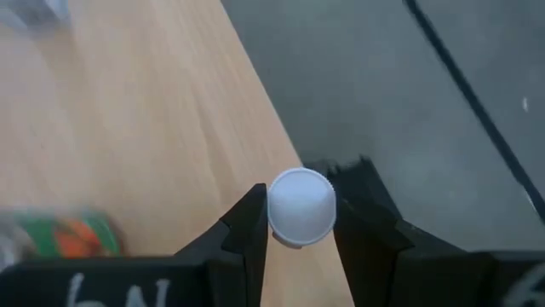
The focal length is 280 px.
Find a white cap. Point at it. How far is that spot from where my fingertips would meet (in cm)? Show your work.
Where the fingertips would meet: pixel (299, 201), depth ≈ 10.9 cm
White cap: pixel (301, 203), depth ≈ 9.8 cm
Ahead = object depth − fingertip depth = 9.8 − 10.9 = -1.1 cm
Right of the fingertips ≈ 0.0 cm
Down from the fingertips ≈ -0.1 cm
Distance = √(ahead² + right² + down²) = √((-1.1)² + 0.0² + (-0.1)²) = 1.1 cm
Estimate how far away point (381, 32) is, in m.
1.235
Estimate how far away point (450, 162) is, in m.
1.148
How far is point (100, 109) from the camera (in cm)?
18.6
